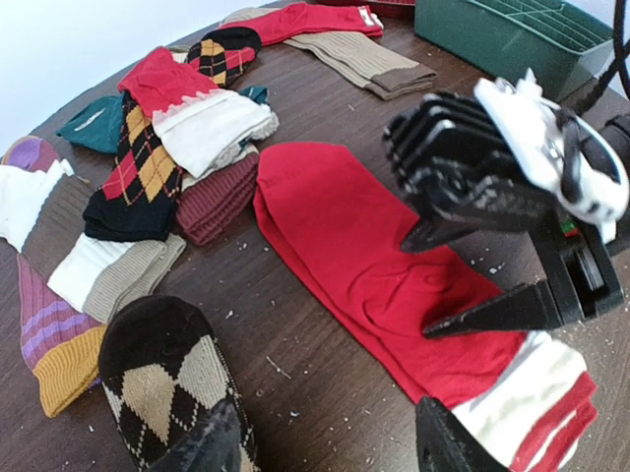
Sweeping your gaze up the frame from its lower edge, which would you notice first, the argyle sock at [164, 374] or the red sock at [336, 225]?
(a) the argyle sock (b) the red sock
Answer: a
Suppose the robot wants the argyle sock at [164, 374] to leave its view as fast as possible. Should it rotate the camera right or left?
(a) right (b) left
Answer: a
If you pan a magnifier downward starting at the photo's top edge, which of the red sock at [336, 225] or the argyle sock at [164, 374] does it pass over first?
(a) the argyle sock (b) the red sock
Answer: b
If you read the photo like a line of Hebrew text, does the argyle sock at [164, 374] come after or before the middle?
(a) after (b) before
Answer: a
